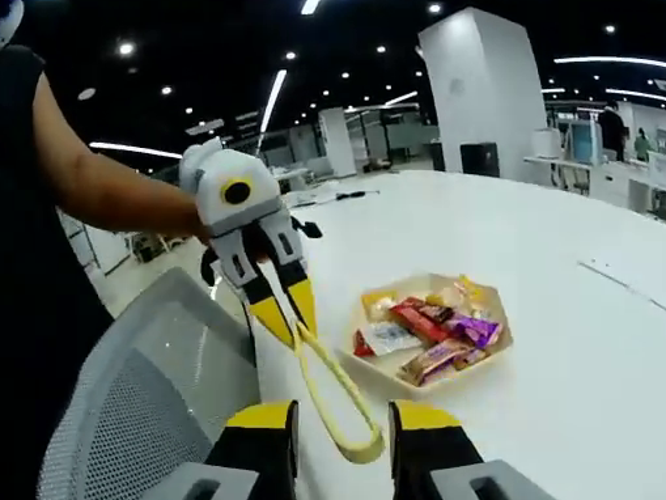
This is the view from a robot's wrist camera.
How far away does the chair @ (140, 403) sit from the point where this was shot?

About 18.3 centimetres.

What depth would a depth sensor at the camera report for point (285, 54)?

About 328.4 centimetres.

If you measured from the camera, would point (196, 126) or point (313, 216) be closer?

Point (313, 216).

